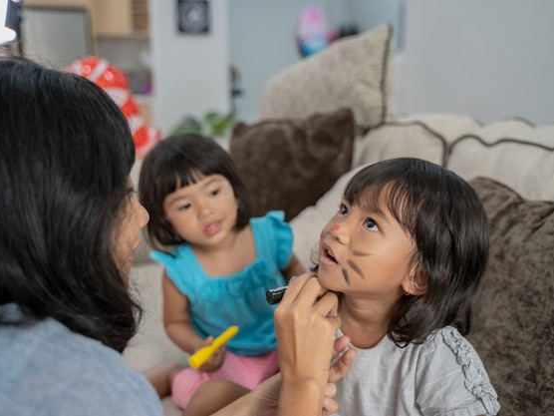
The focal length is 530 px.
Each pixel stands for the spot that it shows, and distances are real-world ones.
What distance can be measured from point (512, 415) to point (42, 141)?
0.78 m

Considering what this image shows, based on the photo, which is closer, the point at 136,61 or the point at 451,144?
the point at 451,144

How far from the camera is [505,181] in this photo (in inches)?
44.3

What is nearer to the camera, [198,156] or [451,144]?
[198,156]

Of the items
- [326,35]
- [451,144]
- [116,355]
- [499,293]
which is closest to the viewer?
[116,355]

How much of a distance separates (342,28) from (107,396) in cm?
557

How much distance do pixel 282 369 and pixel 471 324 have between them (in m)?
0.40

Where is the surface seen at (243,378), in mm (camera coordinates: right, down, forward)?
(-72, 367, 1148)

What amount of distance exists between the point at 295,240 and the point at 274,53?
5.23m

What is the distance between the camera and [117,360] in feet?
1.77

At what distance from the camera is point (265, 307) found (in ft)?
4.02

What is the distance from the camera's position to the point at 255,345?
3.87 ft

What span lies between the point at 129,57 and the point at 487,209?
5.49 metres

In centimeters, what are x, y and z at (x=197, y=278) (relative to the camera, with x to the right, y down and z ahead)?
(-18, 16, 120)

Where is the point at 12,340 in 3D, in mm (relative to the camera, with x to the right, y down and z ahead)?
(-251, 126, 504)

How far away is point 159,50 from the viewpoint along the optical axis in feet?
15.3

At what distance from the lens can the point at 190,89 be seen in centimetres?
484

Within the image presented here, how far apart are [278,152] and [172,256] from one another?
61cm

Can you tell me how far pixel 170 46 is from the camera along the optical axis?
4.70m

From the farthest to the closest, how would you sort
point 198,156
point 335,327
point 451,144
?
point 451,144
point 198,156
point 335,327

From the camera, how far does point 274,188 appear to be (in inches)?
65.5

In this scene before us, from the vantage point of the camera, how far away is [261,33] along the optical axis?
20.2 ft

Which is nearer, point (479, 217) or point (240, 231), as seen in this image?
point (479, 217)
